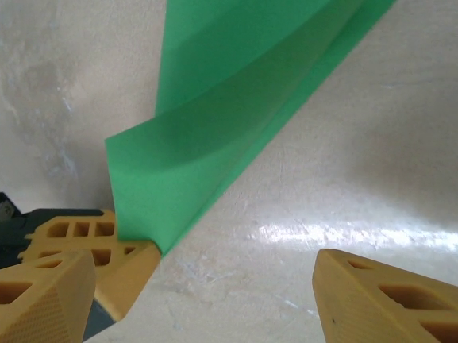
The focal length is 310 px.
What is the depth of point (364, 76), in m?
0.098
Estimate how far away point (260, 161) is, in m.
0.129
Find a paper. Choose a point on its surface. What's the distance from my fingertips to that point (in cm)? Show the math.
Where the fingertips would meet: at (204, 263), depth ≈ 9.4 cm
Paper: at (254, 41), depth ≈ 11.3 cm
Forward = object depth - fingertip depth = 11.3 - 9.4 = 1.9 cm
Right of the fingertips ≈ 1.8 cm
Down from the fingertips ≈ -7.3 cm
Distance = √(forward² + right² + down²) = √(1.9² + 1.8² + (-7.3)²) = 7.8 cm
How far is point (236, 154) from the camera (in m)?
0.117
